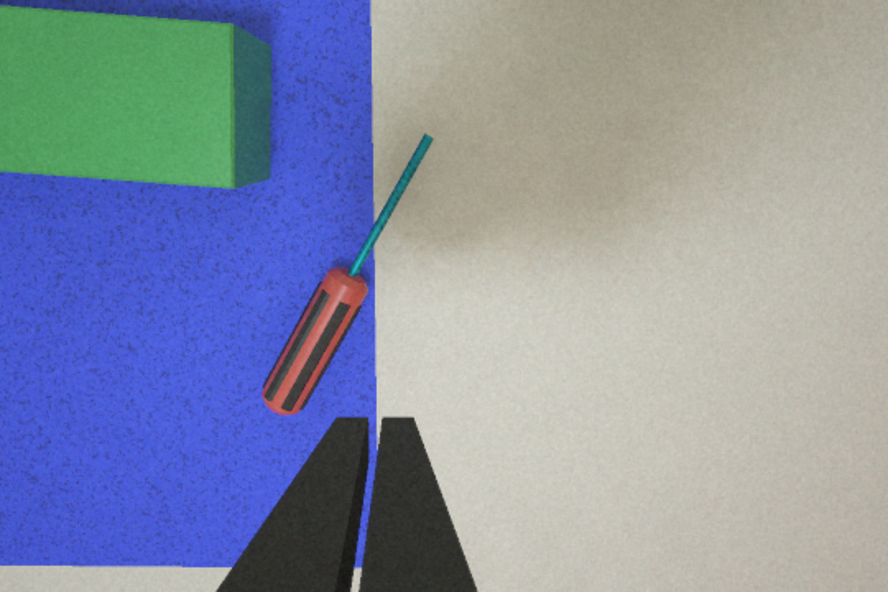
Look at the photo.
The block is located 6 inches from the end effector's fingertips.
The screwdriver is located 5 inches from the end effector's fingertips.
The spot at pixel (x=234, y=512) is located 8 inches from the end effector's fingertips.
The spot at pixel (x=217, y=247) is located 6 inches from the end effector's fingertips.
